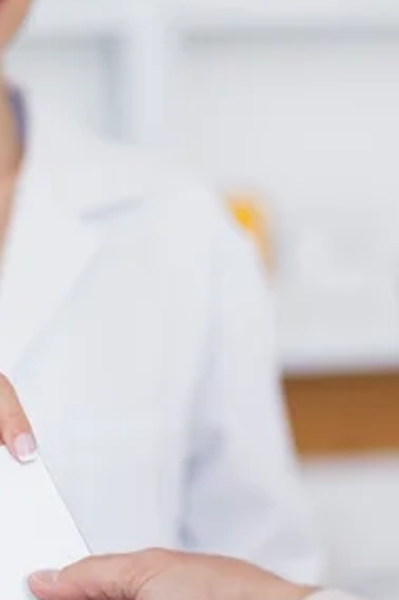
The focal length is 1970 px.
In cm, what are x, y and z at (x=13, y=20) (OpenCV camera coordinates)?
(-11, -17, 117)

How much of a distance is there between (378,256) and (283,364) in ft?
0.76

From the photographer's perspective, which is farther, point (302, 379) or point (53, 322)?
point (302, 379)

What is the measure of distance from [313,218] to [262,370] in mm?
1467

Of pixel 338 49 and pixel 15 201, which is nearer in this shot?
pixel 15 201

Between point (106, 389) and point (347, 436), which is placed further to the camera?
point (347, 436)

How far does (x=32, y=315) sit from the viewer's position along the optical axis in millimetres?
1085

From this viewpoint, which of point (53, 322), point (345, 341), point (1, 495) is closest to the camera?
point (1, 495)

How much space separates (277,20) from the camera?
2.49m

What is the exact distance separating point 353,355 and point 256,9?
18.0 inches

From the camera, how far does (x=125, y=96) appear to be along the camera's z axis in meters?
2.46

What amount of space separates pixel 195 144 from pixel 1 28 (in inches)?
59.0

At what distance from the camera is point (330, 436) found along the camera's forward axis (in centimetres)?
257

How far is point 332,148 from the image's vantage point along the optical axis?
8.89 feet

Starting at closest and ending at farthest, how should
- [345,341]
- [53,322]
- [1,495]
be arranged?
[1,495] → [53,322] → [345,341]

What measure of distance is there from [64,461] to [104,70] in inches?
59.0

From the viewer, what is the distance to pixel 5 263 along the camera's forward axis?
3.61 feet

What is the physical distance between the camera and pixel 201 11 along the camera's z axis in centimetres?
246

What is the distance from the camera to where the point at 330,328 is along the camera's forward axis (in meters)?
2.53

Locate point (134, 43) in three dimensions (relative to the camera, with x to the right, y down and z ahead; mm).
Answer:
(-80, -316, 2412)

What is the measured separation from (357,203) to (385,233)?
67 mm

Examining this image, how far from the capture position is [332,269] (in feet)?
8.43

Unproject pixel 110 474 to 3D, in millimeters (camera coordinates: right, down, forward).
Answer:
(-50, 98, 1109)
